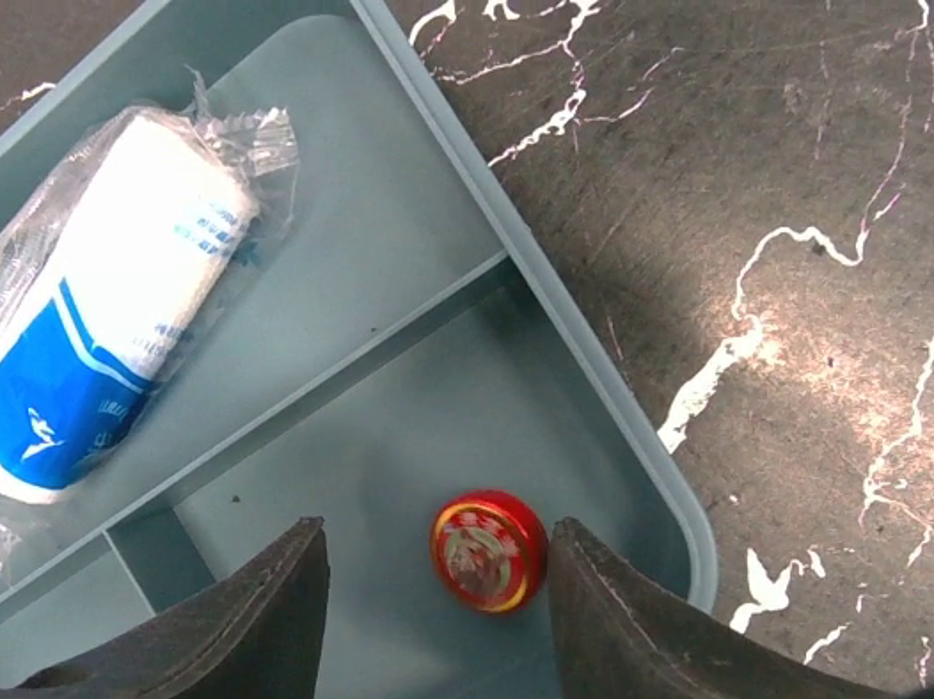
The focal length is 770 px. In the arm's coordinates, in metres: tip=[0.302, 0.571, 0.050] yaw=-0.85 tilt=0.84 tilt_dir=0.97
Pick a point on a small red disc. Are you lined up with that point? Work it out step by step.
Small red disc: pixel (489, 531)
Spot straight below the gripper: (450, 520)
Gap right in the picture: about 0.008 m
Gap up in the picture: about -0.002 m
Picture right, in the arm's axes = (cos(yaw), sin(yaw)) = (cos(-0.85), sin(-0.85)) = (0.660, -0.751)
Picture up, in the arm's axes = (-sin(yaw), cos(yaw)) = (0.751, 0.660)
Move = gap right * picture right + gap up * picture up = 0.008 * (0.660, -0.751) + (-0.002) * (0.751, 0.660) = (0.004, -0.007) m
Goal = tip + move = (0.302, 0.571) + (0.004, -0.007) = (0.306, 0.564) m
Length of the move = sqrt(0.004^2 + (-0.007)^2) = 0.008 m
Lined up (within 0.02 m)? 0.008 < 0.02, so yes
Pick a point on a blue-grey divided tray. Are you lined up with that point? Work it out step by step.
Blue-grey divided tray: pixel (398, 380)
Spot straight below the gripper: (450, 520)
Gap right in the picture: about -0.014 m
Gap up in the picture: about 0.030 m
Picture right, in the arm's axes = (cos(yaw), sin(yaw)) = (cos(-0.85), sin(-0.85)) = (0.660, -0.751)
Picture up, in the arm's axes = (-sin(yaw), cos(yaw)) = (0.751, 0.660)
Move = gap right * picture right + gap up * picture up = -0.014 * (0.660, -0.751) + 0.030 * (0.751, 0.660) = (0.013, 0.030) m
Goal = tip + move = (0.302, 0.571) + (0.013, 0.030) = (0.315, 0.601) m
Length of the move = sqrt(0.013^2 + 0.030^2) = 0.033 m
Lined up (within 0.02 m)? 0.033 >= 0.02, so no
